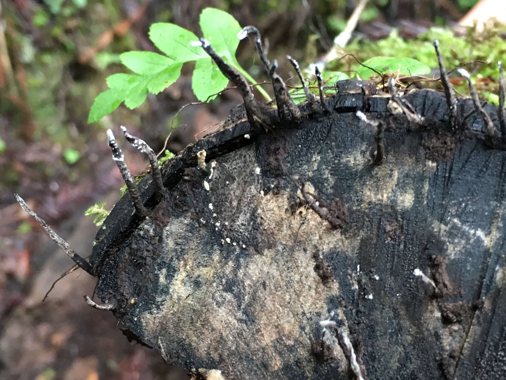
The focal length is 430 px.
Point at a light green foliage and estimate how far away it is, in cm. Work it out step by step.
Location: (171, 62)
Endpoints: (89, 111), (240, 29)
Span in pixels = sqrt((240 - 89)^2 + (111 - 29)^2) = 172 px
Real span ≈ 6.8 cm
Depth = focal length * real span / span in pixels = 430 * 6.8 / 172 = 17.0 cm
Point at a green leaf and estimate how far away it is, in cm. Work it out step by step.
Location: (392, 66)
Endpoints: (356, 68), (429, 67)
Span in pixels = sqrt((429 - 356)^2 + (68 - 67)^2) = 73 px
Real span ≈ 2.7 cm
Depth = focal length * real span / span in pixels = 430 * 2.7 / 73 = 15.9 cm
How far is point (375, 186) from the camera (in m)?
0.123
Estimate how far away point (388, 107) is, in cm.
11.9
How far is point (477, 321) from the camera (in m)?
0.112
